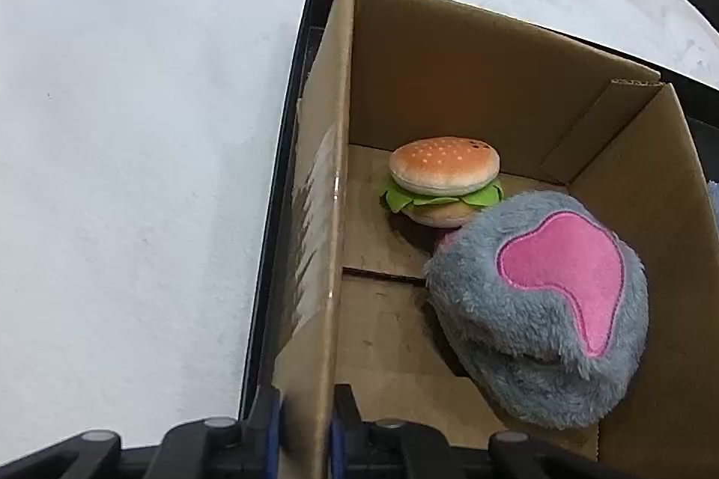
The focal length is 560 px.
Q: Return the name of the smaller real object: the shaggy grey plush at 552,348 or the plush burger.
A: The plush burger
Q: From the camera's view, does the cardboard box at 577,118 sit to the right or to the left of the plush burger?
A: Right
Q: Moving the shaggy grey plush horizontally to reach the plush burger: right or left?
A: Left
